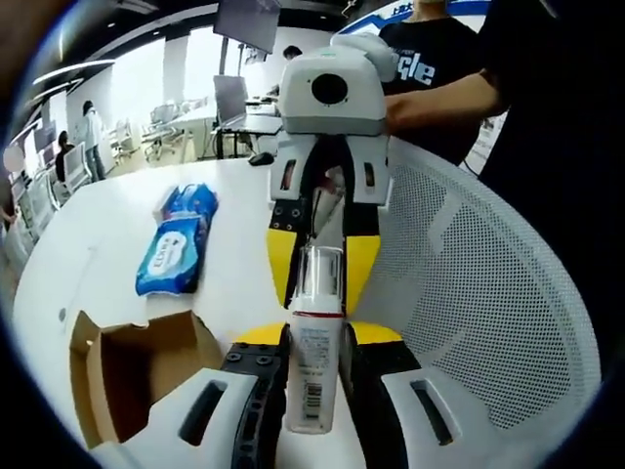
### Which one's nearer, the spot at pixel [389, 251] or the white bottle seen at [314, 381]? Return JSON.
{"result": "white bottle seen at [314, 381]"}

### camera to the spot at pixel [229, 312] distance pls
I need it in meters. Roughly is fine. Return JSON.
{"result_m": 0.28}

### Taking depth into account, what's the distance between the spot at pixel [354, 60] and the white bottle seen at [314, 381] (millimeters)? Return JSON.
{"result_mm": 184}

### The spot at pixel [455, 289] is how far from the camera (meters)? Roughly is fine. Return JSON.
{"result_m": 0.18}

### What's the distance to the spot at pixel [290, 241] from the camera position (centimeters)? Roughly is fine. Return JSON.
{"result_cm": 12}

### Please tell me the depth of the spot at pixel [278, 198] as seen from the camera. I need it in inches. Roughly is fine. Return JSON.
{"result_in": 5}

